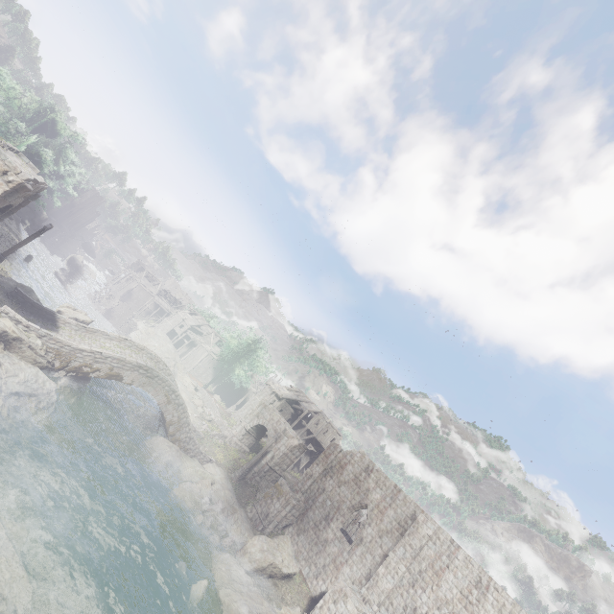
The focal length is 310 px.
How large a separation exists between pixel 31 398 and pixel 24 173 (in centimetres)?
1130

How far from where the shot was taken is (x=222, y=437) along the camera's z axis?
3444 centimetres

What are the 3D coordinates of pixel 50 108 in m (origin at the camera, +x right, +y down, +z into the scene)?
(-29.75, -22.97, 35.59)

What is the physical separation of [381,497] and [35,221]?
59552 mm

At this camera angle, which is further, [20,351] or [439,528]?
[439,528]

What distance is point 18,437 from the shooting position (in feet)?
47.5

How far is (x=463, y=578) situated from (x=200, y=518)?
17.5m

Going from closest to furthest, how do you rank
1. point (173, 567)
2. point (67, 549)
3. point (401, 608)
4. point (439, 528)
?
point (67, 549) < point (173, 567) < point (401, 608) < point (439, 528)

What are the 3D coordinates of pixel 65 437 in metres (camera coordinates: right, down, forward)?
(-13.75, 7.46, 17.50)

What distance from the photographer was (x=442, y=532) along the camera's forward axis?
2123cm

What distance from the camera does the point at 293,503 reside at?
25516 mm

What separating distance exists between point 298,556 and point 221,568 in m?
8.44

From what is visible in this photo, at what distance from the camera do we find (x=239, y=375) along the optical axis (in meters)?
52.2

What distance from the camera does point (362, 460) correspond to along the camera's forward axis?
27.5 metres

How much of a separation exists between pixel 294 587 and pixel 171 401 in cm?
1588

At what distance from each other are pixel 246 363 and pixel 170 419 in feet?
93.0

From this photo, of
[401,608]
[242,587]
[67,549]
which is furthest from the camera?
[401,608]

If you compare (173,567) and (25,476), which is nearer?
(25,476)

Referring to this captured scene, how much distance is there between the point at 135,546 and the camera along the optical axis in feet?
51.5

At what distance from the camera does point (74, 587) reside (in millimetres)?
11680

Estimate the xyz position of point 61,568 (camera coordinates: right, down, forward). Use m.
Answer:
(-9.31, 9.93, 11.66)

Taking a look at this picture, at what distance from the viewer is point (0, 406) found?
14.3m

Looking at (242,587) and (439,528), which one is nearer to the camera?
(242,587)
